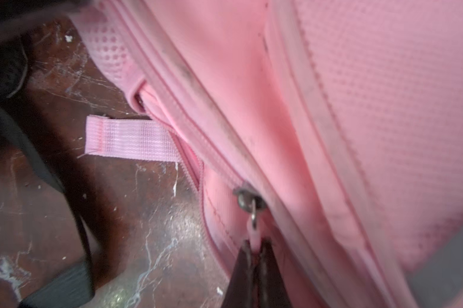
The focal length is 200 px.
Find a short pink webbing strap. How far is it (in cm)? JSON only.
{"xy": [139, 139], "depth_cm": 14.1}
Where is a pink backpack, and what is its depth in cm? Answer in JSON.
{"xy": [341, 83], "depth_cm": 5.9}
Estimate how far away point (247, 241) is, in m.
0.086
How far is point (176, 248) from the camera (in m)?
0.136
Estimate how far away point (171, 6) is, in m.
0.066
